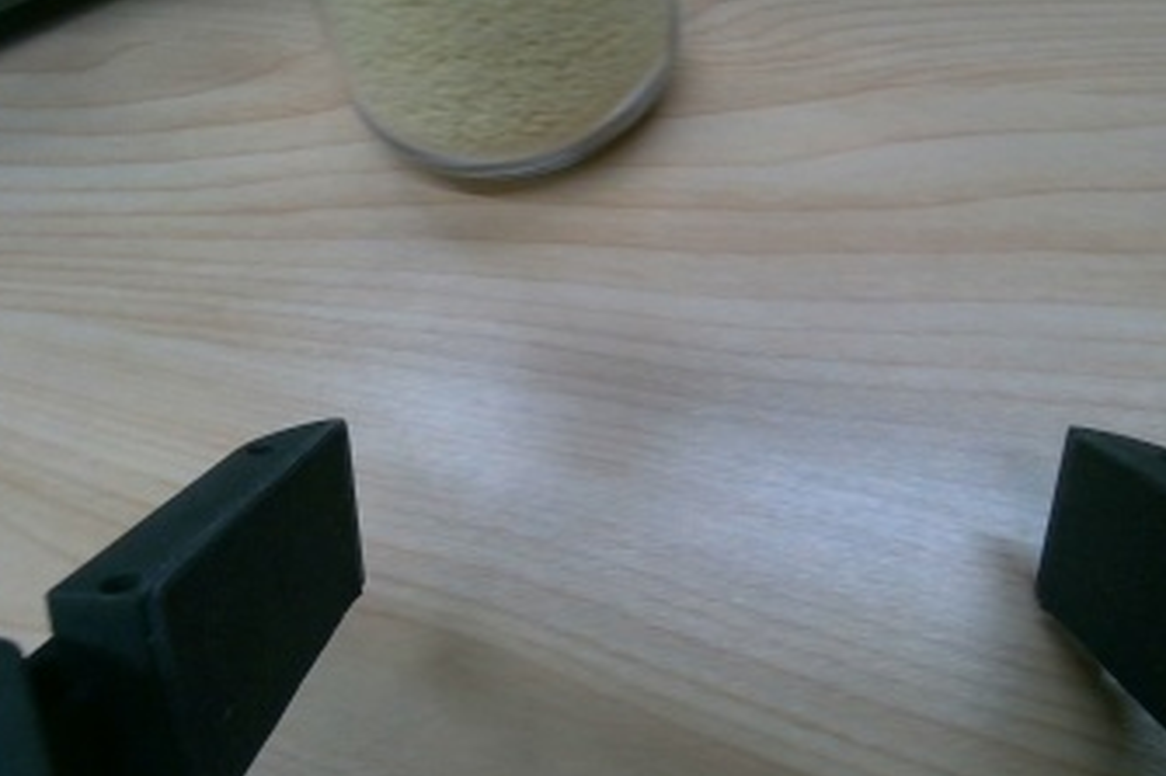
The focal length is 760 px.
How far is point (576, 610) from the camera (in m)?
0.109
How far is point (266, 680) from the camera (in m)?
0.069
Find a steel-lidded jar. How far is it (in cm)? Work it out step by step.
Position in the image: (509, 71)
Edge pixels: (349, 78), (666, 78)
Size in the image = 666 - 349 = 317 px
True size ≈ 6.0 cm
Depth = focal length * true size / size in the image = 760 * 6.0 / 317 = 14.4 cm
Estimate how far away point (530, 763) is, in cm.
9.9
